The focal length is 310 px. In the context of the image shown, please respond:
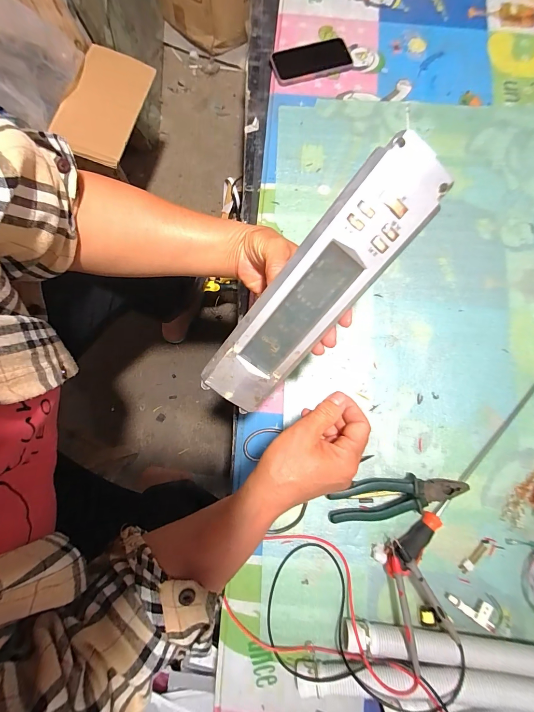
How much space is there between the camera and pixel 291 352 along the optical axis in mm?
307

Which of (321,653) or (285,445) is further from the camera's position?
(321,653)

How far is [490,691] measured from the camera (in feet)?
1.22

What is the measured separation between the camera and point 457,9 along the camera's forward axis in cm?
65.7

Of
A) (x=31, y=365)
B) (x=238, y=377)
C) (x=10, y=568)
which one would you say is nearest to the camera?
(x=10, y=568)

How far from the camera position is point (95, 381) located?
2.556 feet

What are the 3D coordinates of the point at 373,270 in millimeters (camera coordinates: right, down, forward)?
(93, -74, 273)

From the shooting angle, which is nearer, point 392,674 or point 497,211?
point 392,674

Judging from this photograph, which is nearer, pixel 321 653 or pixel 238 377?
pixel 238 377

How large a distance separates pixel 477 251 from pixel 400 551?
492 mm

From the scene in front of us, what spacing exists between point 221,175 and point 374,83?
0.47 m

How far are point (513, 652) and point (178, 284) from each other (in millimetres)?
705

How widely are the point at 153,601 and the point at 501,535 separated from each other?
18.75 inches

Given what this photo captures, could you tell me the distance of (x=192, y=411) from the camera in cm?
76.8

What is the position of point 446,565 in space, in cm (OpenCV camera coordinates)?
(25.5, 29.8, 44.4)

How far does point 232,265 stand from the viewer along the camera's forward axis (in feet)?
1.17

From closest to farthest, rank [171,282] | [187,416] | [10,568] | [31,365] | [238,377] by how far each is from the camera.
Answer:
[10,568]
[31,365]
[238,377]
[171,282]
[187,416]

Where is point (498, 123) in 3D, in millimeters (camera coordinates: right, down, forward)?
(439, -440, 593)

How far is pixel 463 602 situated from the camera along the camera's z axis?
42.6cm

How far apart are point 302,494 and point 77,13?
3.204 feet

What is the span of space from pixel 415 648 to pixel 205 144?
3.932 feet

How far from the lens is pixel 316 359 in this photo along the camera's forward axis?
0.50 m

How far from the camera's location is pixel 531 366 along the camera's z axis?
49.5 cm
